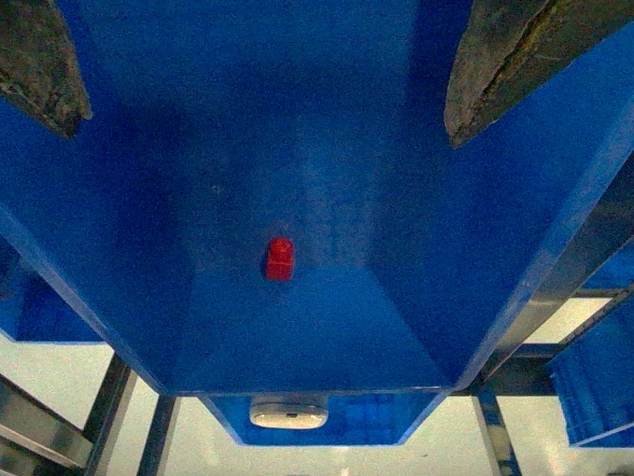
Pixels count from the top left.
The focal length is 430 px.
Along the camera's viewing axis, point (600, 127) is 21.5 cm out.
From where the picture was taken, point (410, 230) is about 53.9 cm away.
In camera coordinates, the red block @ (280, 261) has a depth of 53.9 cm.
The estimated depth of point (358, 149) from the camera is 43.7 cm.
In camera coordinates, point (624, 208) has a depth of 49.1 cm.
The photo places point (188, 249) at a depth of 56.4 cm.
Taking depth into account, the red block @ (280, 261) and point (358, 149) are 18.1 cm apart.
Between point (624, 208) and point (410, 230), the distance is 23.8 cm.
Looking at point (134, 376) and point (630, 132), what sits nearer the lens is point (630, 132).
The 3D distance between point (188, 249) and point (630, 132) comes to 48.3 cm.
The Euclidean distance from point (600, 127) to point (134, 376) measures 95.0 cm.
